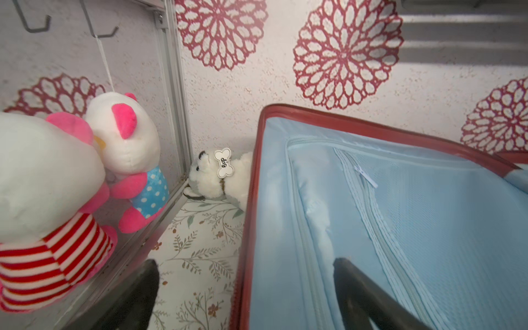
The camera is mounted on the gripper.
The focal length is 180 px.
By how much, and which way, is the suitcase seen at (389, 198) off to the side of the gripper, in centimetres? right by 13.1 cm
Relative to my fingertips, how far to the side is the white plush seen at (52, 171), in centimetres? left by 17.2 cm
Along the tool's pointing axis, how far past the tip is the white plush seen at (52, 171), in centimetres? 7.7 cm
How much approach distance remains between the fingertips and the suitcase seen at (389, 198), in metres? 0.079 m
